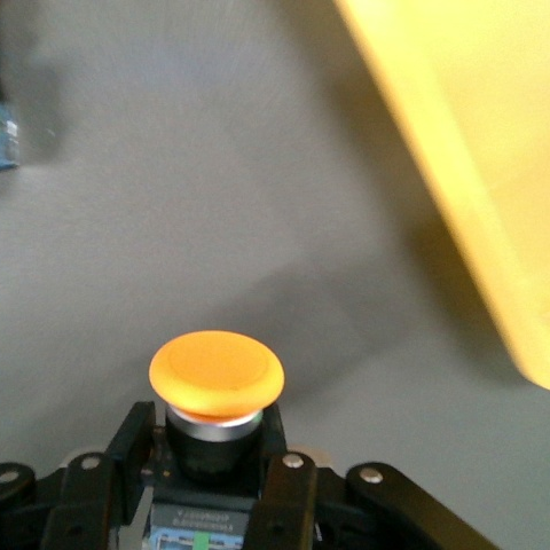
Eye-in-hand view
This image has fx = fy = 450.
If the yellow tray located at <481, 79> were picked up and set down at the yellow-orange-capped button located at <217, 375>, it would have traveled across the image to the left.
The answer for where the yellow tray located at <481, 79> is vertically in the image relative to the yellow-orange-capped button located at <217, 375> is up.
